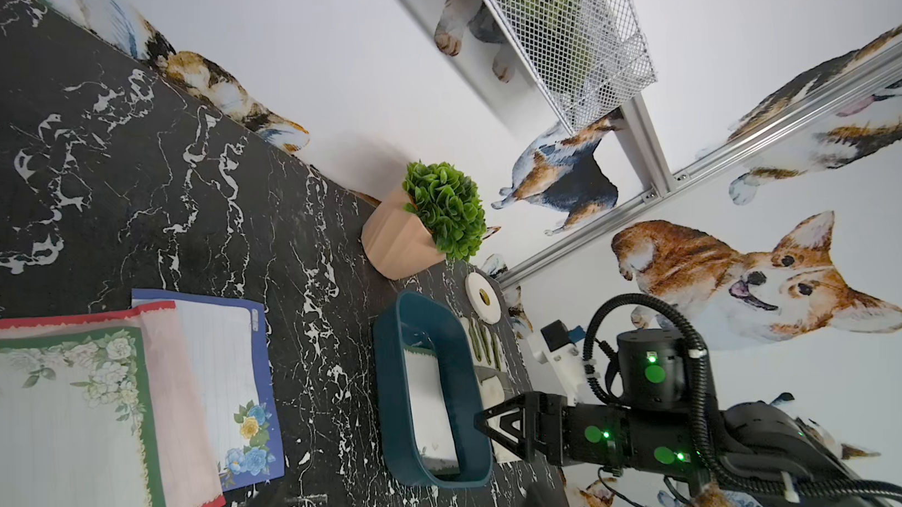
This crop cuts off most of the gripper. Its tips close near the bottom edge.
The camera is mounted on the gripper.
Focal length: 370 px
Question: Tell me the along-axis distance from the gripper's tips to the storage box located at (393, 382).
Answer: 0.296 meters

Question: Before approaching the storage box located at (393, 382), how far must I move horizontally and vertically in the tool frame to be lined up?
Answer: 0.015 meters to the left, 0.207 meters down

